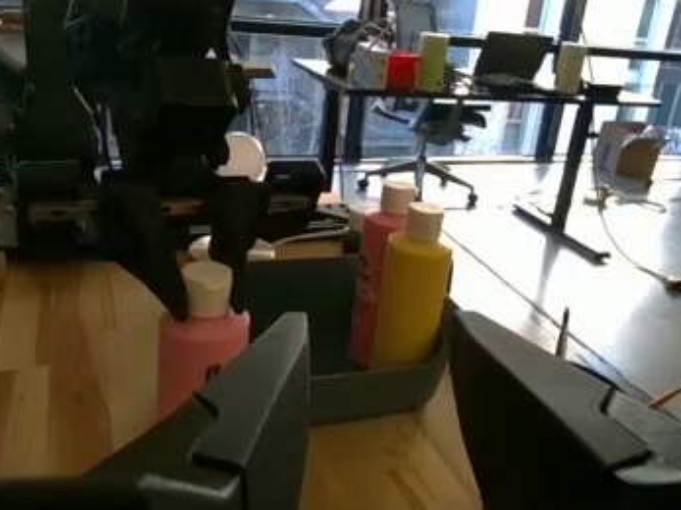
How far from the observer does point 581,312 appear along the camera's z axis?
257.5 centimetres

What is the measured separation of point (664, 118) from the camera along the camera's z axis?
192.29 inches

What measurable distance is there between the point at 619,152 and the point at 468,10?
150.6 cm

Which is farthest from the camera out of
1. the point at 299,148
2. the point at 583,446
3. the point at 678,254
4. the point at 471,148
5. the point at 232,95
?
the point at 471,148

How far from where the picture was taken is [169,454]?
6.1 cm

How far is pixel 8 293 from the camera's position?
2.019 feet

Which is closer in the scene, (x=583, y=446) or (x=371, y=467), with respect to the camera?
(x=583, y=446)

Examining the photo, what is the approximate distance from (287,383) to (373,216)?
1.446ft

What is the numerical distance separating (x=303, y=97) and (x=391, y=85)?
1240 mm

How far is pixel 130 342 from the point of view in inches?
22.09

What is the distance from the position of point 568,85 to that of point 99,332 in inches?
103.34

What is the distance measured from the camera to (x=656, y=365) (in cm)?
227.9

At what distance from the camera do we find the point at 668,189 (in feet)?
14.365

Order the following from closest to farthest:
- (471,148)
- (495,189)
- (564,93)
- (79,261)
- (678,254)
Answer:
1. (79,261)
2. (564,93)
3. (678,254)
4. (495,189)
5. (471,148)

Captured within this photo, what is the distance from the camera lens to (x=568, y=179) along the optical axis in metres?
3.234

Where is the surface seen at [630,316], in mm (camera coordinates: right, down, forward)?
(1178, 248, 2603)

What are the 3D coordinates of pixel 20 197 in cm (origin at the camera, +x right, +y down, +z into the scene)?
(-17.4, -3.2, 34.0)

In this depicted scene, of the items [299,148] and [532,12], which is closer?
[299,148]

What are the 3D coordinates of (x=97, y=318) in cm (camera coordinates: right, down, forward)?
(-22.7, 5.9, 59.2)

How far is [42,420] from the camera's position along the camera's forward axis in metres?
0.457

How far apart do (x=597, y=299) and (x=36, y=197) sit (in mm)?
2698

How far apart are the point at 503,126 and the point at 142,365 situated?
4.104 meters
